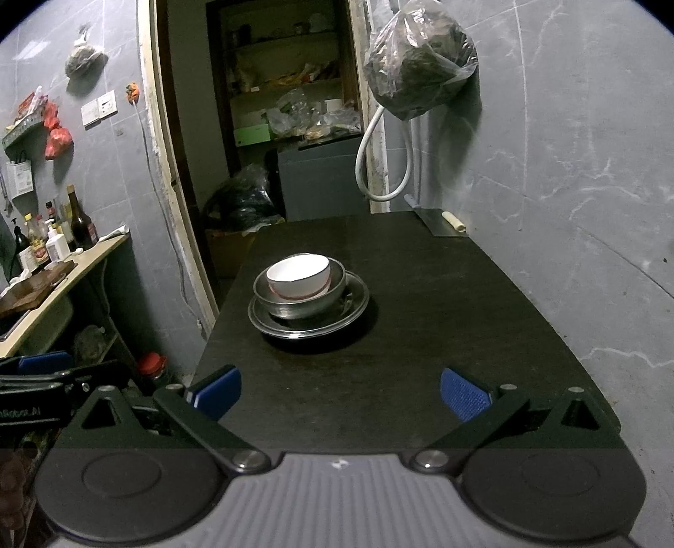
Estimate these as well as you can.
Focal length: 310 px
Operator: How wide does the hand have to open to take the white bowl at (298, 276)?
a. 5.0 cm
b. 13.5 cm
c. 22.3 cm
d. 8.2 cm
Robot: d.
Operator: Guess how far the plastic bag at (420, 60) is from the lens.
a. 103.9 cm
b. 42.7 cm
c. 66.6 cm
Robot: b.
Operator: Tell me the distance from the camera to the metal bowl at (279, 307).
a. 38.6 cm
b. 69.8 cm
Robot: a.
